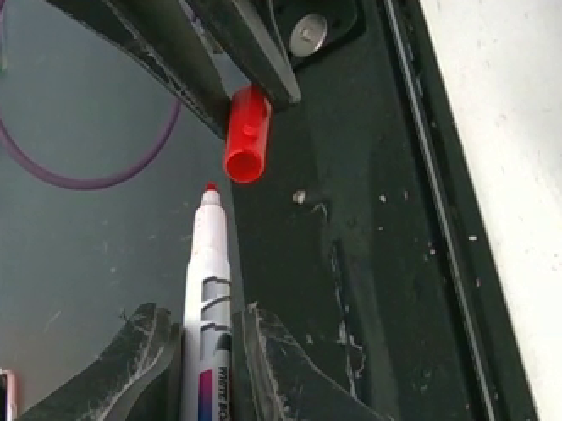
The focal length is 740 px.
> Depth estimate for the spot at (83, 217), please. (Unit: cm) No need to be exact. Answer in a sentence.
From the viewpoint of this photo, the spot at (83, 217) is 62 cm away.
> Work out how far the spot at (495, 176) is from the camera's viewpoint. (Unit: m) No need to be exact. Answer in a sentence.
The camera sees the spot at (495, 176) at a depth of 0.37 m.
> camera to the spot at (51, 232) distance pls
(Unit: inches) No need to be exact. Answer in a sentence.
Along the camera's viewing axis, the spot at (51, 232) is 26 in out.
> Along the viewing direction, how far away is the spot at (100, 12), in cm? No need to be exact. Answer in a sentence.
The spot at (100, 12) has a depth from the camera of 20 cm.
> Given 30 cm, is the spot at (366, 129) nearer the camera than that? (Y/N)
N
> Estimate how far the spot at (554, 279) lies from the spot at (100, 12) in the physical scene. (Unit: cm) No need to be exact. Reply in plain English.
Straight-line distance, the spot at (100, 12) to the spot at (554, 279): 24 cm.
